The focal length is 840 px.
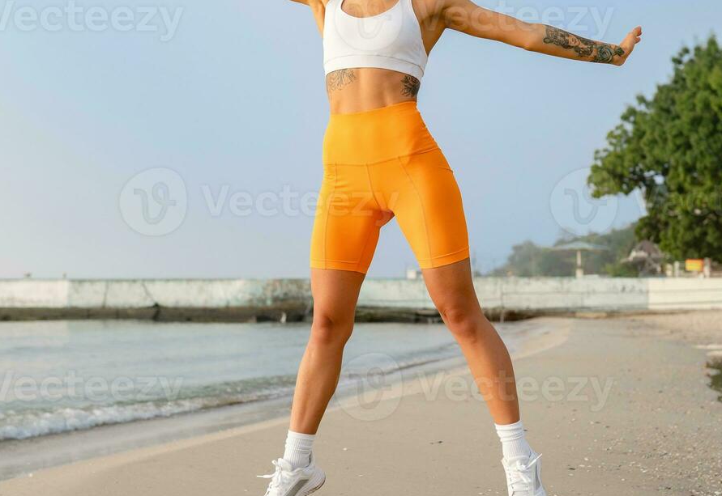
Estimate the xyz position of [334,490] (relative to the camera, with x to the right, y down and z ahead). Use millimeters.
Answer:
(-119, 1103, 3866)

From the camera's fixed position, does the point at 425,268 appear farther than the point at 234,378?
No

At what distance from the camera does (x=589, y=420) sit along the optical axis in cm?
587

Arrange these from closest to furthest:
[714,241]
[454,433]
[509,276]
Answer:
[454,433] < [714,241] < [509,276]

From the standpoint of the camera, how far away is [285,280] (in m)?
59.8

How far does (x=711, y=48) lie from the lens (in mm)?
34139

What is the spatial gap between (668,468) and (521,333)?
71.3 feet

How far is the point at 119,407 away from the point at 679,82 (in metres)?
32.8

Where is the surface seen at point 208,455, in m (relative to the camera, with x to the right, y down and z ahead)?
(-0.85, 1.17, 4.82)

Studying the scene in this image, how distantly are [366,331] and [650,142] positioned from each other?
48.7 feet

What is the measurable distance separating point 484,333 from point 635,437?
273cm

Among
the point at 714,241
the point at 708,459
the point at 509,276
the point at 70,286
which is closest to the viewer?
the point at 708,459

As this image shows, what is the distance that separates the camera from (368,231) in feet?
9.66

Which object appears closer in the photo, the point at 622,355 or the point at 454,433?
the point at 454,433

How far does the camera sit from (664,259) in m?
65.4

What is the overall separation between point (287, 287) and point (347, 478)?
183 feet

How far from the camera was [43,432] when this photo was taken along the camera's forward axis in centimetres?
770

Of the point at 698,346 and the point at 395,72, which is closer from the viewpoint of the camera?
the point at 395,72

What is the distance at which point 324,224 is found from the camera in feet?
9.62

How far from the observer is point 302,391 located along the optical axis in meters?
3.06

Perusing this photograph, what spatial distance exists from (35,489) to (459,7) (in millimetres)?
3114

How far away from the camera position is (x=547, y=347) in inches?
610

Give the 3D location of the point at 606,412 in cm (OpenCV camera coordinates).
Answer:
(186, 124, 630)
